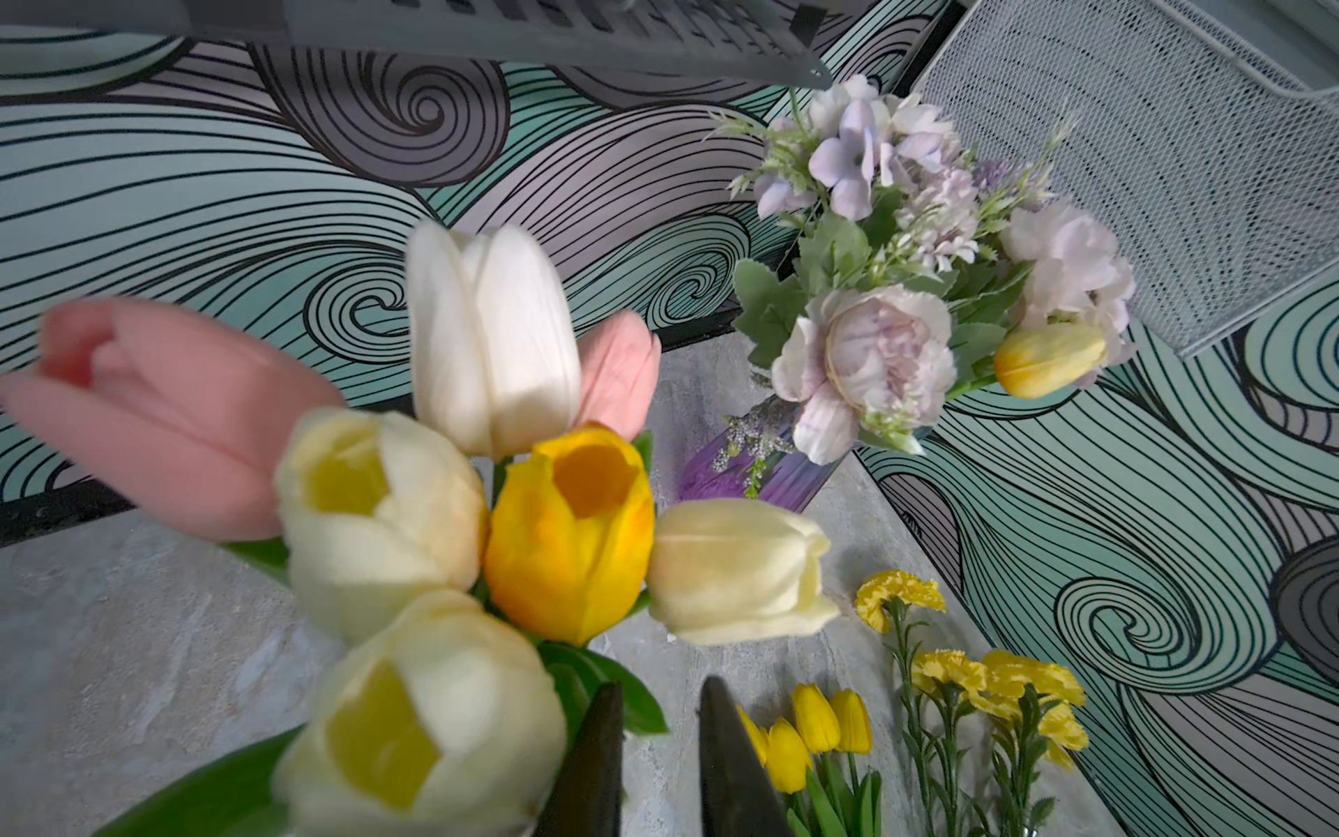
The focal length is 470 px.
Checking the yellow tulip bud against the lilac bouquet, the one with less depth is the lilac bouquet.
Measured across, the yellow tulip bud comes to 3.1 cm.
